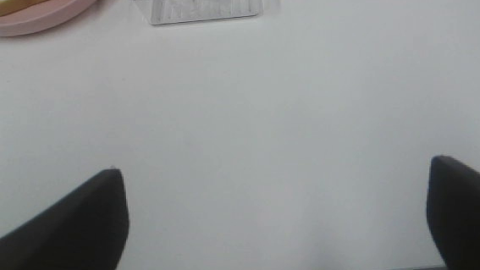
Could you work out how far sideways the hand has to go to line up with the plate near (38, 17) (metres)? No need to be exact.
0.23 to the left
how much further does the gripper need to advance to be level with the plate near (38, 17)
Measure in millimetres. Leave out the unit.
327
